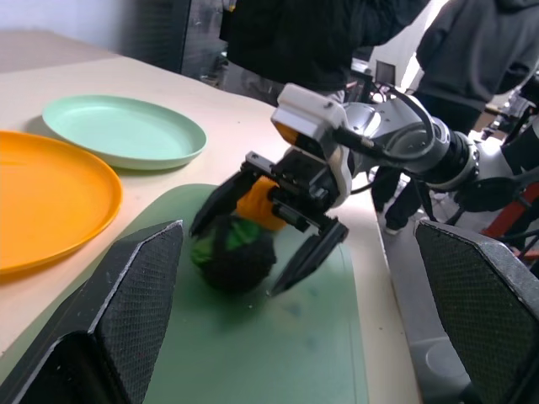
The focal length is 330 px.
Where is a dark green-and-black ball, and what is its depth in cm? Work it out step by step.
Pixel: (232, 252)
Edge pixels: (207, 283), (260, 226)
Size in the image = sqrt((260 - 207)^2 + (283 - 226)^2) = 78 px
True size ≈ 5.8 cm
Distance from the camera = focal length * true size / size in the image = 330 * 5.8 / 78 = 24.5 cm
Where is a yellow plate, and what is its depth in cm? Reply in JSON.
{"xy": [61, 194], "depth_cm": 30.1}
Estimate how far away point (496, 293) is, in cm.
6.7
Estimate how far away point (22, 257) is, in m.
0.230
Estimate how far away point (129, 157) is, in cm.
35.2
